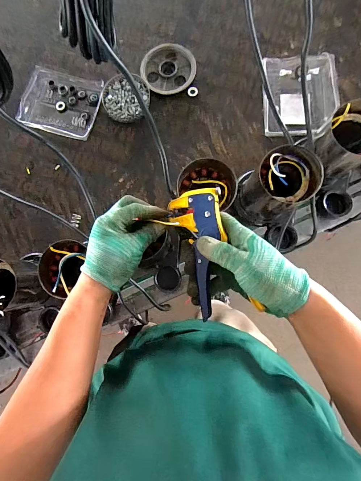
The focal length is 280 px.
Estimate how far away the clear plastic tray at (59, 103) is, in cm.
65.2
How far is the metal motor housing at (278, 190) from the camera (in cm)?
50.7
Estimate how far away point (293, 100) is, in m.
0.582
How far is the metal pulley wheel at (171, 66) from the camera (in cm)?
64.4
